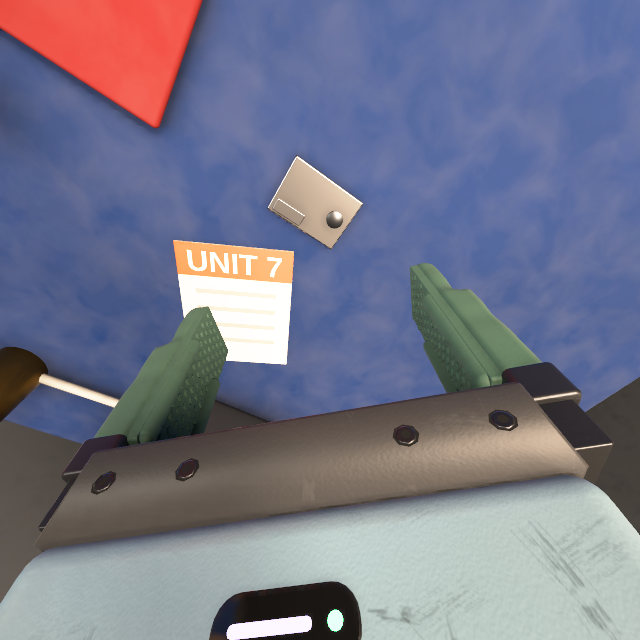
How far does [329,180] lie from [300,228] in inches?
2.01

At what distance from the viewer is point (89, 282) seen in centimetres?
33.5

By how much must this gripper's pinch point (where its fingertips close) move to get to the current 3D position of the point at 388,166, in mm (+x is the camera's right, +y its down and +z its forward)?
(65, -134, 130)

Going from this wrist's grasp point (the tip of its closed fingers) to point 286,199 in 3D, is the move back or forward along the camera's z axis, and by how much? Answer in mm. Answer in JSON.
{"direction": "forward", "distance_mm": 137}

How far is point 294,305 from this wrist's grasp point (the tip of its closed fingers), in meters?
0.205

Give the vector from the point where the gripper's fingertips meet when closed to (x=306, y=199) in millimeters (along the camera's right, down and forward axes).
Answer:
(-9, -107, 138)

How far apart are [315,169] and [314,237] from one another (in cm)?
6.1

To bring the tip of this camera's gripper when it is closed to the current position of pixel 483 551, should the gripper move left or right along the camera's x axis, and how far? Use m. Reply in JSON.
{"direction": "right", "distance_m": 0.025}

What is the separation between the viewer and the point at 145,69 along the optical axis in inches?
9.14

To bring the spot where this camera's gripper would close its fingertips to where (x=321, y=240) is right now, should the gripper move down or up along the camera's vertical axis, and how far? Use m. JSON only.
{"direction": "up", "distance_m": 0.075}

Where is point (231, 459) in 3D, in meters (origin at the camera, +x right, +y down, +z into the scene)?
(-0.017, 0.028, 0.062)

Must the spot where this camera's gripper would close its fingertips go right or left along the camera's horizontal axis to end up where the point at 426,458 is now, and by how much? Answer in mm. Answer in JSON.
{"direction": "right", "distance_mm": 22}

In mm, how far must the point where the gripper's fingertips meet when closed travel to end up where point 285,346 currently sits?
237

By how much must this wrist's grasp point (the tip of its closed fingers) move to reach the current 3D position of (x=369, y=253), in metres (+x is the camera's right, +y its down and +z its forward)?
(0.055, -0.065, 0.173)

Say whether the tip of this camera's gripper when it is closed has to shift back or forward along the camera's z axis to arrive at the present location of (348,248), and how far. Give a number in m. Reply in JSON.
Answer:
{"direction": "forward", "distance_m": 0.169}

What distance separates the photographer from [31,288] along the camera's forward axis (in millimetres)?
336

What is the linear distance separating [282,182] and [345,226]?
0.071 m

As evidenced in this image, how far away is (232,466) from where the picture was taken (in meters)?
0.061

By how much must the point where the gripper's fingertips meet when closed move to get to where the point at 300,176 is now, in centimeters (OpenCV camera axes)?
(-1.4, -12.4, 12.7)

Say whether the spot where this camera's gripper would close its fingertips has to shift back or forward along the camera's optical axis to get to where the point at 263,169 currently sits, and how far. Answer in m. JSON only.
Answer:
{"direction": "forward", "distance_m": 0.128}
